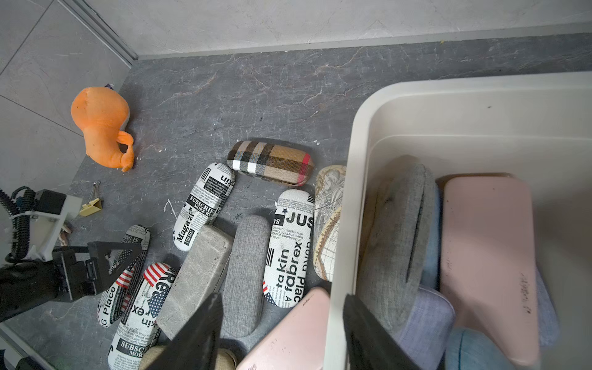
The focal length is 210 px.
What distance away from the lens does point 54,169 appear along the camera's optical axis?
570mm

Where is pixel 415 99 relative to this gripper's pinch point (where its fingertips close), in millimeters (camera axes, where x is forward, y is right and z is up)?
(77, 108, 117)

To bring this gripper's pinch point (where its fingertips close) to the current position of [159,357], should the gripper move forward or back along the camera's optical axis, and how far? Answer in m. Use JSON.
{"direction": "back", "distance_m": 0.035}

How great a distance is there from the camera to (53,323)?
0.423m

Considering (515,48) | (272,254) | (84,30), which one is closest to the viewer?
(272,254)

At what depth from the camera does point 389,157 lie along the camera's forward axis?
9.53 inches

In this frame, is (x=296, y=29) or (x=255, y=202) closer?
(x=255, y=202)

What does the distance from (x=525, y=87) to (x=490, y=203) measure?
0.117m

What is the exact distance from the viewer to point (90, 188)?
1.712 ft

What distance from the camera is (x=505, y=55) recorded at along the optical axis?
331mm

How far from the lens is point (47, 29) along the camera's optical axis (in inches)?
20.56

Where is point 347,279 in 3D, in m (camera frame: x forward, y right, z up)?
(0.141, 0.043, -0.060)

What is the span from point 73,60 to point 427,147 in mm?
866

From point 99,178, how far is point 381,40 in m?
0.712

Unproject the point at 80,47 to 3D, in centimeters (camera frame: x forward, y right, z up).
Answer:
(58.4, -57.6, 36.4)

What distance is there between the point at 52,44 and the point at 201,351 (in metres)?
0.834

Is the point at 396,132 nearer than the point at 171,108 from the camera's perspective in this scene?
Yes

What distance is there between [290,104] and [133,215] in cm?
40.5

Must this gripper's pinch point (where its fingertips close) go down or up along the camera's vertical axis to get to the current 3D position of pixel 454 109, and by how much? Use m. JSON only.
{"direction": "up", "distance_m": 0.109}

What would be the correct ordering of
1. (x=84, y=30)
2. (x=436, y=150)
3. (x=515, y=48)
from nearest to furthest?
(x=436, y=150), (x=515, y=48), (x=84, y=30)

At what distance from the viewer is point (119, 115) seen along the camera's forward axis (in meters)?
0.516

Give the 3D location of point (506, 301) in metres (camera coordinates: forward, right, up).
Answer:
(0.191, 0.205, -0.100)

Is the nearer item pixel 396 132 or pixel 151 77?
pixel 396 132

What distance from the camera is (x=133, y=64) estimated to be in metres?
0.650

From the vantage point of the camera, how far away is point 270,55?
0.481 metres

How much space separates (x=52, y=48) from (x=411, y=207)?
2.851 ft

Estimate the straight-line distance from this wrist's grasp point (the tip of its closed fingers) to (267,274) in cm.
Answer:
21.4
